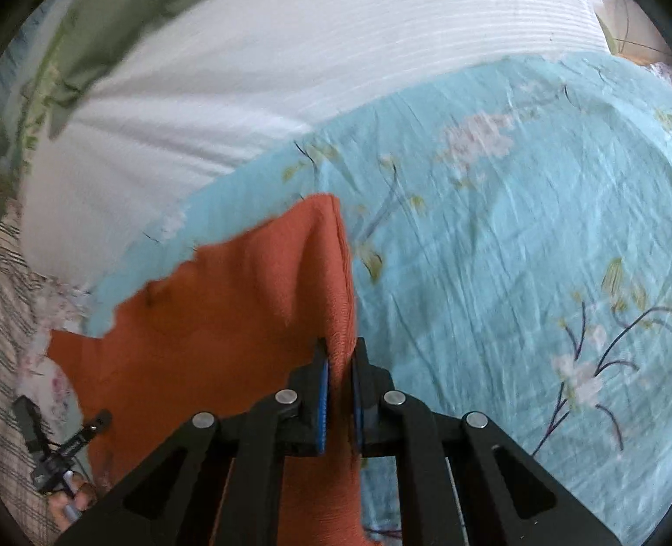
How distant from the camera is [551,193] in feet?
0.370

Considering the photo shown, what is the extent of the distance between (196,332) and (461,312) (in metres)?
0.189

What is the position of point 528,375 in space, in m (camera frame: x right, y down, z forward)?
(0.082, 0.043, 0.087)

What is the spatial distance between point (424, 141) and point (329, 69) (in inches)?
6.59

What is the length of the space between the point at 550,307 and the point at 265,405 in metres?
0.123

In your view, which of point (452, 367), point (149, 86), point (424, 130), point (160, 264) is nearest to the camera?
point (452, 367)

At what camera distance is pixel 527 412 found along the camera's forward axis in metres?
0.079

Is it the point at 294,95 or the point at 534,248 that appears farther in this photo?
the point at 294,95

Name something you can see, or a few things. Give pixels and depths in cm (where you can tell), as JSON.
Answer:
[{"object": "floral bedsheet", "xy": [515, 249], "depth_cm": 11.4}, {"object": "plaid cloth", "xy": [12, 337]}]

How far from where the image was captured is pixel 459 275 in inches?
4.93

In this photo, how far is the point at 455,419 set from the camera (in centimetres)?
6.7

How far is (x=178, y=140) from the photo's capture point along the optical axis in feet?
0.936

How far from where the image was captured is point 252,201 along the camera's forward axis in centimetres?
27.2

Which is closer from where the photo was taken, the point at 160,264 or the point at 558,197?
the point at 558,197

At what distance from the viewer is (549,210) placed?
0.110 m

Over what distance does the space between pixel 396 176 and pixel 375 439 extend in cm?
16.4

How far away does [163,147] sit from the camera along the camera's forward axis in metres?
0.287

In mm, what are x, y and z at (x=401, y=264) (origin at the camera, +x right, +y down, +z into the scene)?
(36, -5, 145)
